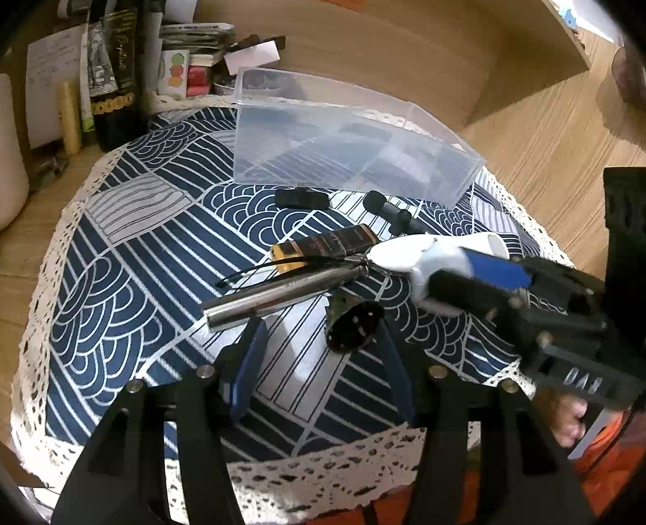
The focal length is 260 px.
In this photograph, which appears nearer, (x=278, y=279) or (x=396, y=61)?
(x=278, y=279)

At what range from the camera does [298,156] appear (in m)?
0.185

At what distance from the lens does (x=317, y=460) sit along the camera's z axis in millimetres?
88

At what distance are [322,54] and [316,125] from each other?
285 millimetres

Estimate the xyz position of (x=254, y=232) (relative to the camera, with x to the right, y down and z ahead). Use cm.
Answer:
(-4.6, -2.0, 16.8)

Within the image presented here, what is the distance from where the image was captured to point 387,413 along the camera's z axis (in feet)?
0.365

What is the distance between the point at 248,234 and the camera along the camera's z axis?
0.165 meters

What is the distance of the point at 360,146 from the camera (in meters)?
0.188

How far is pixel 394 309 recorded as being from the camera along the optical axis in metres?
0.160

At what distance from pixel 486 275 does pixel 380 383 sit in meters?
0.095

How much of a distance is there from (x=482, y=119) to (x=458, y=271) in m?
0.486

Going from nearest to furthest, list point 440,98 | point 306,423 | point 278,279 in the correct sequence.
point 306,423, point 278,279, point 440,98

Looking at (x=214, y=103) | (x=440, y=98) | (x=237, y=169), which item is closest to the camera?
(x=237, y=169)

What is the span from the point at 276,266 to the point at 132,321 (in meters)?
0.090

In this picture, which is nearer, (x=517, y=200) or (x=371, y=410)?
(x=371, y=410)

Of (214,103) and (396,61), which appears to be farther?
(396,61)

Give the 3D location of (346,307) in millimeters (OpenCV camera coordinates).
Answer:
(12, 23, 129)

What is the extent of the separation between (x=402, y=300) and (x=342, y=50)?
40.4cm

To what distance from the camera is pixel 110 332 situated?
0.087 metres

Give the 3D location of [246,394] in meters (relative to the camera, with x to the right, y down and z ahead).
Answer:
(-0.027, 0.046, 0.077)

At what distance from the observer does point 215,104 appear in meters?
0.252

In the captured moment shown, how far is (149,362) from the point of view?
0.089m

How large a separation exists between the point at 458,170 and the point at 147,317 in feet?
0.958
